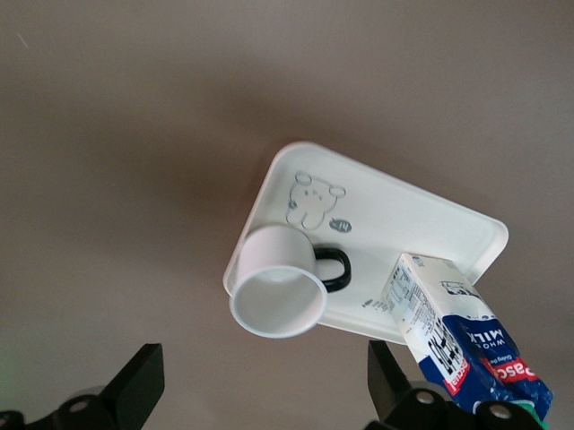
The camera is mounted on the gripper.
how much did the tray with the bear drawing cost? i can't tell what the tray cost from a photo.
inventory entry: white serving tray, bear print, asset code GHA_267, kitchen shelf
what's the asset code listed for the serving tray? GHA_267
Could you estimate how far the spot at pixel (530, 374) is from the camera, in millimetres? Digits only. 286
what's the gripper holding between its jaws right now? nothing, the jaws are apart with nothing gripped between them.
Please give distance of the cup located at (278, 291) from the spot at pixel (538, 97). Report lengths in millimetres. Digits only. 350
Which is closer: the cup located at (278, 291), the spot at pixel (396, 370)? spot at pixel (396, 370)
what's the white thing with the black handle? it's a mug.
